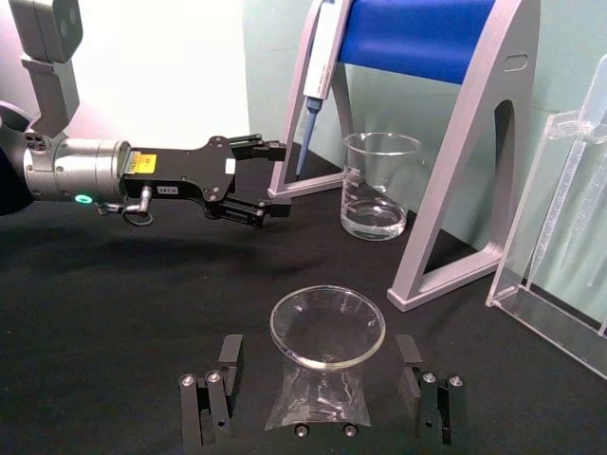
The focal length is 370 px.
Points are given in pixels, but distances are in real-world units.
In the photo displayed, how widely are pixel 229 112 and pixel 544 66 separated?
852mm

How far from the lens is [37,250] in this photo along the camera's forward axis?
0.45 meters

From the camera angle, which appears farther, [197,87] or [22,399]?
[197,87]

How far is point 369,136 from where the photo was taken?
495 millimetres

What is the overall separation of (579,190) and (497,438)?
23.1 cm

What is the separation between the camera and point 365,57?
0.40 meters

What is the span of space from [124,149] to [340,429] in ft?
1.02

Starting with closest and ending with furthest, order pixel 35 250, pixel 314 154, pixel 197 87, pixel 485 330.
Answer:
pixel 485 330
pixel 35 250
pixel 314 154
pixel 197 87

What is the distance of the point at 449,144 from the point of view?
0.31 m

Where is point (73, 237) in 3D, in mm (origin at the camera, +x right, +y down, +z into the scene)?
(-294, 13, 479)

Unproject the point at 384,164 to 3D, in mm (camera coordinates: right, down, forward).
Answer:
(94, -71, 420)

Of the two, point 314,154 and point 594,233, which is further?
point 314,154

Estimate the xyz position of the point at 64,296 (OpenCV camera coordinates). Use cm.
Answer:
(-24.2, 7.0, 38.0)

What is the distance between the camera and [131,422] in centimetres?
26.2

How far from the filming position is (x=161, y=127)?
1008 mm

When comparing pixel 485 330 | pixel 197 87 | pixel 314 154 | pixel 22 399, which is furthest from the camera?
pixel 197 87

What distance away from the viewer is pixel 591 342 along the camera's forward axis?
32.3 cm

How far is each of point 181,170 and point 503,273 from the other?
12.38 inches

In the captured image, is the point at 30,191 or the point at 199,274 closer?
the point at 30,191

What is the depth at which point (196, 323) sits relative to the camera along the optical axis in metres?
0.34

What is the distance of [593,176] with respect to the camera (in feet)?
1.07

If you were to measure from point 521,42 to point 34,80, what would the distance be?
1.143ft

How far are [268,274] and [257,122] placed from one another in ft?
2.34
